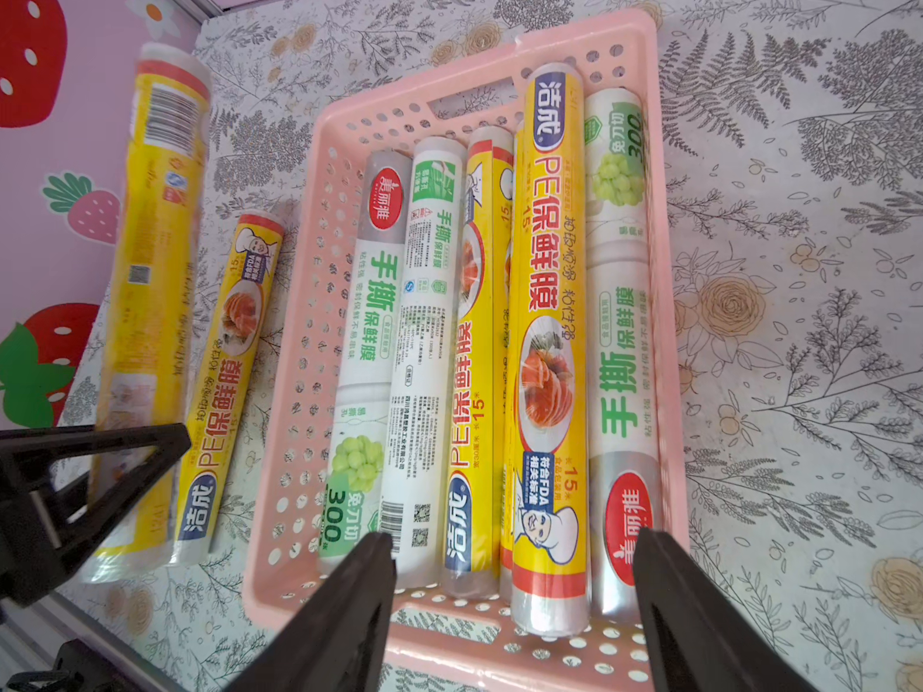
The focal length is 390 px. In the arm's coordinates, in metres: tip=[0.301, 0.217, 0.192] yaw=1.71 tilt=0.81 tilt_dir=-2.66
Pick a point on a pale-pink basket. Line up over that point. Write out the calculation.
Pale-pink basket: pixel (608, 45)
Going straight down, the gripper lands at: (588, 509)
Error right in the image ≈ 0.028 m
Error up in the image ≈ 0.255 m
Image right, in the arm's axes = (cos(yaw), sin(yaw)) = (cos(1.71), sin(1.71)) = (-0.139, 0.990)
Image up, in the arm's axes = (-sin(yaw), cos(yaw)) = (-0.990, -0.139)
Move = error right × image right + error up × image up = 0.028 × (-0.139, 0.990) + 0.255 × (-0.990, -0.139) = (-0.256, -0.008) m
Goal = tip + move = (0.301, 0.217) + (-0.256, -0.008) = (0.045, 0.209) m
Length of the move = √((-0.256)² + (-0.008)²) = 0.256 m
Lined up before the move (within 0.02 m)? 0.256 ≥ 0.02, so no
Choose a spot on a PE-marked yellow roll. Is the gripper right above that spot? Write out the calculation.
PE-marked yellow roll: pixel (250, 269)
Going straight down, the gripper lands at: (588, 509)
Error right in the image ≈ -0.323 m
Error up in the image ≈ 0.186 m
Image right, in the arm's axes = (cos(yaw), sin(yaw)) = (cos(1.71), sin(1.71)) = (-0.139, 0.990)
Image up, in the arm's axes = (-sin(yaw), cos(yaw)) = (-0.990, -0.139)
Move = error right × image right + error up × image up = -0.323 × (-0.139, 0.990) + 0.186 × (-0.990, -0.139) = (-0.139, -0.346) m
Goal = tip + move = (0.301, 0.217) + (-0.139, -0.346) = (0.162, -0.129) m
Length of the move = √((-0.139)² + (-0.346)²) = 0.373 m
Lined up (within 0.02 m)? 0.373 ≥ 0.02, so no
